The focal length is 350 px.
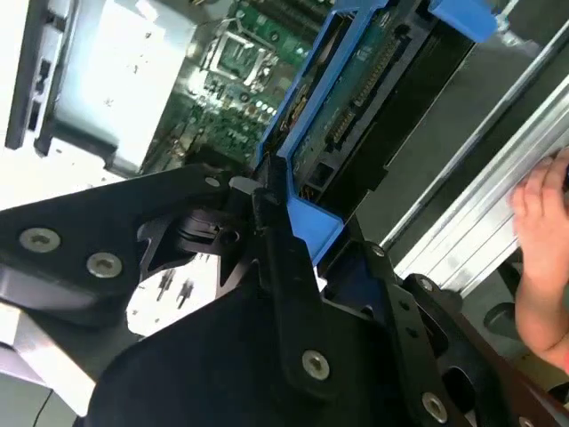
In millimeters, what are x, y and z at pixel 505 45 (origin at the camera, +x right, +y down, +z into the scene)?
(205, -153, 322)

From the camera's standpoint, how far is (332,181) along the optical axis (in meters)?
0.130

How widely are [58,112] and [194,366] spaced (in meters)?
0.299

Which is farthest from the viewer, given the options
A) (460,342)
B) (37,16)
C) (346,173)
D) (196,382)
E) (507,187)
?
(507,187)

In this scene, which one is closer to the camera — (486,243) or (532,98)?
(532,98)

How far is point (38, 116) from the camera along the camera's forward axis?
0.276m

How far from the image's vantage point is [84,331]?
6.3cm

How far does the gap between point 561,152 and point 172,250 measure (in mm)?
560

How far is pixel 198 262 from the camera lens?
21.94 inches

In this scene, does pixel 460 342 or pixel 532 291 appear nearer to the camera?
pixel 460 342

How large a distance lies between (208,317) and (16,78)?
11.21 inches

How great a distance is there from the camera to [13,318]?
2.46 inches

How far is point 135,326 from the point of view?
63.6cm

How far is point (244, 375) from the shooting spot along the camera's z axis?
63 mm

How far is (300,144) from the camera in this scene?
0.153 meters

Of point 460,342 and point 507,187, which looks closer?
point 460,342

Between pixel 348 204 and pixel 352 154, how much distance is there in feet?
0.061

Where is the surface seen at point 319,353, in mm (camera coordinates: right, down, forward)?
(7, 26, 65)

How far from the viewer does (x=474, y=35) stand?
0.341 ft

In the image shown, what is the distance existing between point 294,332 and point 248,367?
0.42 inches

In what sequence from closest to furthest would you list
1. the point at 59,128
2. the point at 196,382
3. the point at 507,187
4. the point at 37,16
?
the point at 196,382 → the point at 37,16 → the point at 59,128 → the point at 507,187

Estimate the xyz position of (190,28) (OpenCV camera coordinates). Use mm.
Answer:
(-67, -134, 257)

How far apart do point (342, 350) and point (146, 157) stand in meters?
0.282
